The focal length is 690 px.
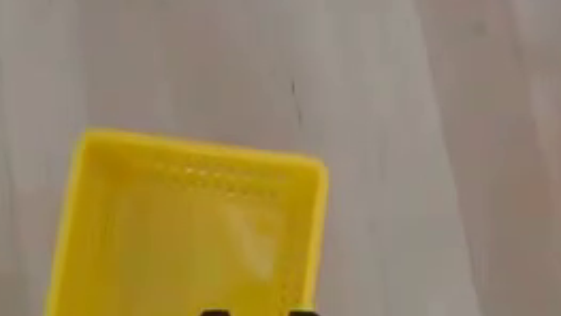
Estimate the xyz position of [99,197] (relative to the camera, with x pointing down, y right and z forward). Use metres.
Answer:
(0.019, -0.089, 0.331)

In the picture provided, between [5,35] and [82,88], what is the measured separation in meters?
0.06

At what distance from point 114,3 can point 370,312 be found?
0.22m

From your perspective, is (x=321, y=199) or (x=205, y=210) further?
(x=205, y=210)

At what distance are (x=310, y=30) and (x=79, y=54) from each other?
0.13 meters

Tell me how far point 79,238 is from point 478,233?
0.21m

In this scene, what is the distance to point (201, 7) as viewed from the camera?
39.7 centimetres

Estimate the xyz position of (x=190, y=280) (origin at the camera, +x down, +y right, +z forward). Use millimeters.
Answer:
(65, -48, 362)

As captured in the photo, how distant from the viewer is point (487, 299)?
37.3 centimetres

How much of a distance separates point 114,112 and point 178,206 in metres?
0.07

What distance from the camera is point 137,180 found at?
0.35 m

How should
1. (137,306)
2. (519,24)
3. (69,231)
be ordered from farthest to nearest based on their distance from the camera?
(519,24) → (137,306) → (69,231)

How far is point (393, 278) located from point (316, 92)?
10.8cm

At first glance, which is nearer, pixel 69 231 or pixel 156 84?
pixel 69 231

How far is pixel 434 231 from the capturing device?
1.244 feet

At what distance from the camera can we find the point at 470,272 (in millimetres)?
376

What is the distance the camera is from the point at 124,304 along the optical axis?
357mm

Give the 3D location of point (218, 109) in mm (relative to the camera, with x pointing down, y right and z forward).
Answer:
(-26, -35, 386)

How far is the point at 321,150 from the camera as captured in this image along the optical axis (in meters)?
0.39

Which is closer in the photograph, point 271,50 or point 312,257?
point 312,257

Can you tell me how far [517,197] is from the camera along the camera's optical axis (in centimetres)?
38.6

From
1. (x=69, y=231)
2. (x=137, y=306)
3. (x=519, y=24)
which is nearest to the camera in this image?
(x=69, y=231)

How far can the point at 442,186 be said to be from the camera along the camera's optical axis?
38.4 centimetres
